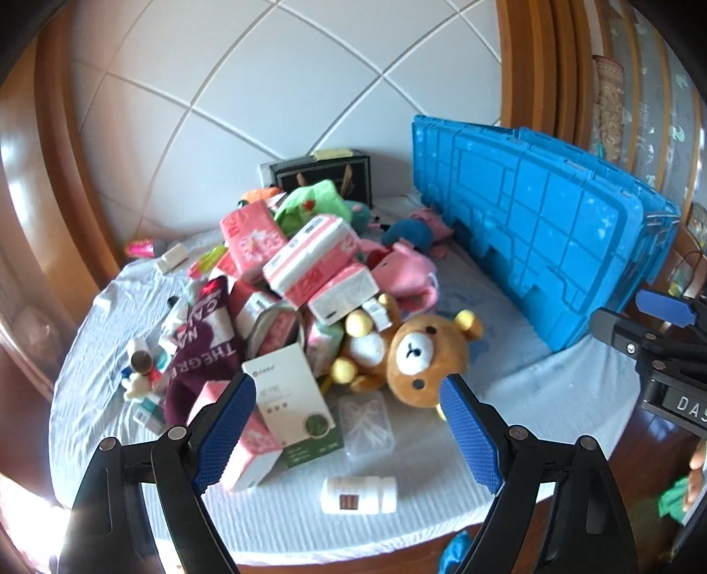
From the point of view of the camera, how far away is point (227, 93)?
572 millimetres

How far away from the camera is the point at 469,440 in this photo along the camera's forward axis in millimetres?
79

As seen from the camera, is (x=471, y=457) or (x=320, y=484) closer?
(x=471, y=457)

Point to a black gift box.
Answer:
(322,176)

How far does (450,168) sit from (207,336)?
52.2cm

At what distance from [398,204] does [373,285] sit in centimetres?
57.3

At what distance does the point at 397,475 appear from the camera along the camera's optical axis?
0.275 metres

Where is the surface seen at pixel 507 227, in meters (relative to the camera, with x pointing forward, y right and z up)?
(0.372, 0.254, 0.118)

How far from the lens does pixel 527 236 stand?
33.3 cm

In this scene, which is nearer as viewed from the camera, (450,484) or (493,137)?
(450,484)

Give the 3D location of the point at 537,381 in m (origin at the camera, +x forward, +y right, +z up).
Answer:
(0.340, 0.297, -0.126)

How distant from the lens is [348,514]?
242mm

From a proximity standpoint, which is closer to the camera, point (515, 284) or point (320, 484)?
point (320, 484)

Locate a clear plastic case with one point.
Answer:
(366, 420)

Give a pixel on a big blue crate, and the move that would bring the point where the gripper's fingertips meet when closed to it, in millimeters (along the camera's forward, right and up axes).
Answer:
(544,234), offset (168, 272, 128)

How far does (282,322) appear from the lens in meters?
0.374

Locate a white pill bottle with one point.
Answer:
[358,494]

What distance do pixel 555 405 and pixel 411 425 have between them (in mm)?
234

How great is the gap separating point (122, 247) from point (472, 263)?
3.806 feet

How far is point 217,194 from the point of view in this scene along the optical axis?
77.5cm

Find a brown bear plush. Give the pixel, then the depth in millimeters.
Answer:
(419, 349), 296 millimeters

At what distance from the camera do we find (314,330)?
344 millimetres
